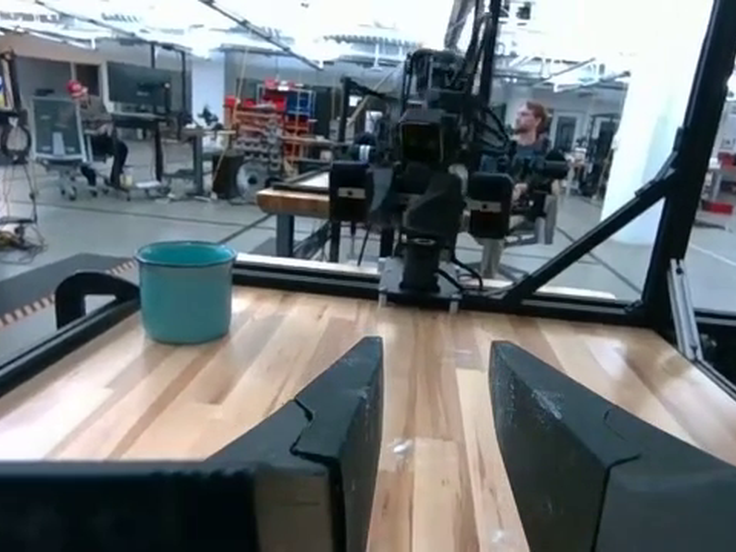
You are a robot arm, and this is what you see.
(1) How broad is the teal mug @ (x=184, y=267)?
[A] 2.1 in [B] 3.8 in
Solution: B
